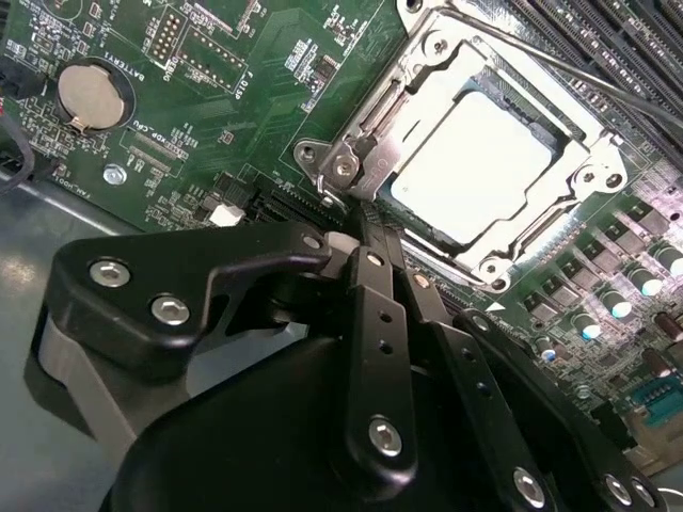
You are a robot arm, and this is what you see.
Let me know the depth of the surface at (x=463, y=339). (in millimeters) 98 mm
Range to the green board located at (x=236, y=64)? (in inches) 5.2 in
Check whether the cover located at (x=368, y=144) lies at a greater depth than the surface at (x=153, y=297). Yes
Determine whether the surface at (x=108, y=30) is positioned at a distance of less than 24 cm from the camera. Yes
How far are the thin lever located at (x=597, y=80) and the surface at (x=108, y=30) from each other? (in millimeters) 151 mm
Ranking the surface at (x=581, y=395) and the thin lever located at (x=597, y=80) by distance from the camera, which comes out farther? The surface at (x=581, y=395)
